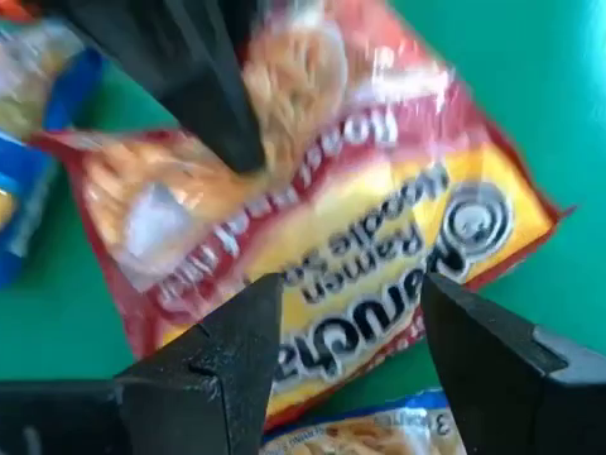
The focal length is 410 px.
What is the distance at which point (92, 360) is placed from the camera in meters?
0.154

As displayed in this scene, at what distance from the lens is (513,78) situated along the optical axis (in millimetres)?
187

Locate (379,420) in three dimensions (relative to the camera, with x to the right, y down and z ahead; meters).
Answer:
(0.023, 0.058, 0.123)

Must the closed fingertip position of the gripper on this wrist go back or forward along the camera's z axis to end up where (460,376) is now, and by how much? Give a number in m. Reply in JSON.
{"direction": "back", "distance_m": 0.023}

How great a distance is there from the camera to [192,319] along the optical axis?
0.416 ft

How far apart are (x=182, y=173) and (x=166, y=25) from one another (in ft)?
0.146

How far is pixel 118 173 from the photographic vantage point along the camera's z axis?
0.135 meters

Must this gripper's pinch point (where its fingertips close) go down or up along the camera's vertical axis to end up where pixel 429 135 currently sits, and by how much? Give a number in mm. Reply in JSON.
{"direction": "up", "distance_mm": 46}

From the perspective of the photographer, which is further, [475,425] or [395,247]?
[395,247]

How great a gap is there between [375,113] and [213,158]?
0.055m

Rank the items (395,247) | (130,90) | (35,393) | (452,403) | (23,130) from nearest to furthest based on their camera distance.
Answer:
(35,393), (452,403), (395,247), (23,130), (130,90)

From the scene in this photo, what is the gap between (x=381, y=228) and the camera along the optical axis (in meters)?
0.121

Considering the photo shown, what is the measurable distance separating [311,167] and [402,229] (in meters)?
0.034

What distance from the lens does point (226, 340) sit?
0.226 ft

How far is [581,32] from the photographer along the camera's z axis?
0.637 ft

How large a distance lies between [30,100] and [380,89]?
0.429 feet

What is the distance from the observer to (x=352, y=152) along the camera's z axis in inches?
4.80

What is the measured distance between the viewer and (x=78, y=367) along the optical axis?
6.05 inches

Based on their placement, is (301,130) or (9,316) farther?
(9,316)

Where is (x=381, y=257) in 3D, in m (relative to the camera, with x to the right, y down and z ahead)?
(0.023, 0.009, 0.121)

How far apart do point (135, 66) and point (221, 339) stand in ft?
0.333

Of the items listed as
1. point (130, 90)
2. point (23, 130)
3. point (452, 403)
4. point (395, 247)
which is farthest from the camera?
point (130, 90)

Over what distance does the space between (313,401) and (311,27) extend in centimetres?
11.9

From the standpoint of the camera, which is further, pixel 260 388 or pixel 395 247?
pixel 395 247

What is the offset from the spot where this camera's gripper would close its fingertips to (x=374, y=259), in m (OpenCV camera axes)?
(0.006, -0.009, 0.013)

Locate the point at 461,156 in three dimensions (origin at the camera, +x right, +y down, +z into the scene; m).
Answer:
(0.048, -0.022, 0.122)

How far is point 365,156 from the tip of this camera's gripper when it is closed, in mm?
42
